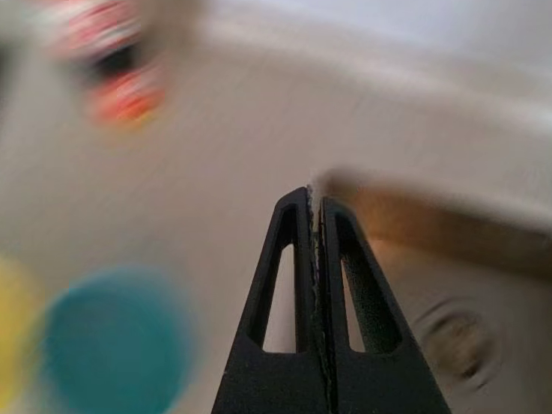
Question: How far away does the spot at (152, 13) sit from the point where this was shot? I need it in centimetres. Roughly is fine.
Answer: 44 centimetres, roughly.

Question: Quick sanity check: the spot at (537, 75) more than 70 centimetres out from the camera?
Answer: no

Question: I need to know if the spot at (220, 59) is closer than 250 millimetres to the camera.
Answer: no

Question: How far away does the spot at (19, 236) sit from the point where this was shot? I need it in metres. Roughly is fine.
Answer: Maybe 0.38 metres.

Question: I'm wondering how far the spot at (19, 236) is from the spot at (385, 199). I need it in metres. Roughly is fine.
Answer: I'd say 0.32 metres.

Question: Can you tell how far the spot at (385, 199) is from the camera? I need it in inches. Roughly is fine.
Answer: Close to 18 inches.

